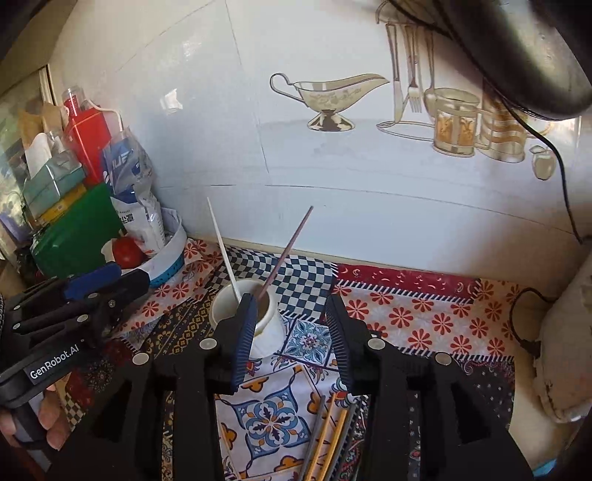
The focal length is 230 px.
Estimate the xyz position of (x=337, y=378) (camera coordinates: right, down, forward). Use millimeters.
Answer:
(66, 181, 266)

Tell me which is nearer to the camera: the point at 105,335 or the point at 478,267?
the point at 478,267

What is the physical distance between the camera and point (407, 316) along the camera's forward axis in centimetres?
30.9

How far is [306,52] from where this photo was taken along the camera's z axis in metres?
0.180

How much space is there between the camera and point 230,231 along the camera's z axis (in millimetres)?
449

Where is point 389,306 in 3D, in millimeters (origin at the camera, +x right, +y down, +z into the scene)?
(160, 99, 332)

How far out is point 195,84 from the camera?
0.248 metres

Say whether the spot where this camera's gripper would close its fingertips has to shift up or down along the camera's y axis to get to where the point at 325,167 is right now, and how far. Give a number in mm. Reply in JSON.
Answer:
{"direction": "up", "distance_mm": 134}

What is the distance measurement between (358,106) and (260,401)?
386mm

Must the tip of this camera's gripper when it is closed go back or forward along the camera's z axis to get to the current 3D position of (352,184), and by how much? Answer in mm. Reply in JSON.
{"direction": "forward", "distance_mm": 148}

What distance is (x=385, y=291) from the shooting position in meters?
0.353

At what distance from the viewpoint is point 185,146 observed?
0.338 meters

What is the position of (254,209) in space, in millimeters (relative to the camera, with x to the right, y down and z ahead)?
(-60, -60, 381)

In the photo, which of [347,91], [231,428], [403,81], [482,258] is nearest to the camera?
[403,81]

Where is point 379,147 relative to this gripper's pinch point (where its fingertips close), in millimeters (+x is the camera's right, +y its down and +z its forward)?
(101, -147, 100)

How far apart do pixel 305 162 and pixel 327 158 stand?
3.2cm

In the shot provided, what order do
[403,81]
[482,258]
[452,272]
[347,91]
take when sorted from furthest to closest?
[452,272] > [482,258] > [347,91] > [403,81]

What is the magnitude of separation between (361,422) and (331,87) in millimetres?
399

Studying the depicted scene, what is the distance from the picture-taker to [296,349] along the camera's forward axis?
313 mm

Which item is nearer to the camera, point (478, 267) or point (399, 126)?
point (399, 126)

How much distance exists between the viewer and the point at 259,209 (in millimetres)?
378

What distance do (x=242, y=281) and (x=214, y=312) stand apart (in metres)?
0.058

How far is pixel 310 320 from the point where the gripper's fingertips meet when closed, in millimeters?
232

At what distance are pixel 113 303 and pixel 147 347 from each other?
0.331 m

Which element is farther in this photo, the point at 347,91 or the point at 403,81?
the point at 347,91

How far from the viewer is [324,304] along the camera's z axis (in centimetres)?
36.3

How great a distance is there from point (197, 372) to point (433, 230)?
0.312 m
